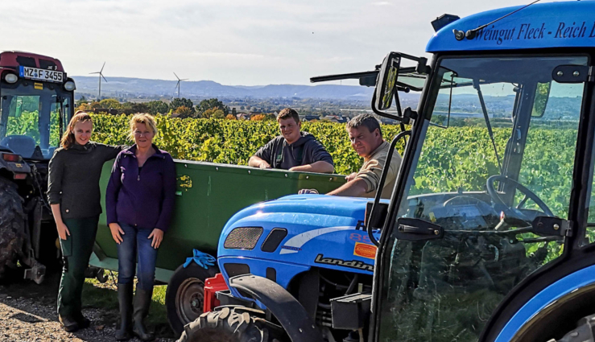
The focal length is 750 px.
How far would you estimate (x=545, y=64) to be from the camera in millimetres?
2880

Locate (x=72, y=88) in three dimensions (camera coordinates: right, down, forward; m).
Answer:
(-2.45, -0.90, 8.08)

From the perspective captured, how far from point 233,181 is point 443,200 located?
2.74 m

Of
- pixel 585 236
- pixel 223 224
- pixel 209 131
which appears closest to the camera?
pixel 585 236

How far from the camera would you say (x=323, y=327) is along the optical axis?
379 cm

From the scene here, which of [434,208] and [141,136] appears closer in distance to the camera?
[434,208]

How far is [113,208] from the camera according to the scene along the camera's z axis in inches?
228

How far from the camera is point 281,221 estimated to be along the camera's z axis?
3.94 meters

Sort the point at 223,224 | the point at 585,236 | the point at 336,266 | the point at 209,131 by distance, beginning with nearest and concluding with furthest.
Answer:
the point at 585,236 < the point at 336,266 < the point at 223,224 < the point at 209,131

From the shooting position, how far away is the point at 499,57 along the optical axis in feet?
9.79

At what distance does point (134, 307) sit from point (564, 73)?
13.4ft

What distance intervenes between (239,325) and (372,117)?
5.71ft

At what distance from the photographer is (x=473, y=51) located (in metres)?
3.00

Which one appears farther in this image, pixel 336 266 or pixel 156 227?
pixel 156 227

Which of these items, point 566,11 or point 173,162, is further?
point 173,162

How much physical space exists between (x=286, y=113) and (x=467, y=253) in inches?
131

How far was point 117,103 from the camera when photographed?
178 ft

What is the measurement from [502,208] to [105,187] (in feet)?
14.0

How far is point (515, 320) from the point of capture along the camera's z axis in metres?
2.72

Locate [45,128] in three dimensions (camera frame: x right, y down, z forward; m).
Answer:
(-2.69, -0.46, 7.89)

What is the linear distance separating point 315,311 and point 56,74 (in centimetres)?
523

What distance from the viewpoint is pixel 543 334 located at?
2.73 metres

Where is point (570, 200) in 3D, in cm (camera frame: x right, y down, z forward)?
(99, 11, 277)
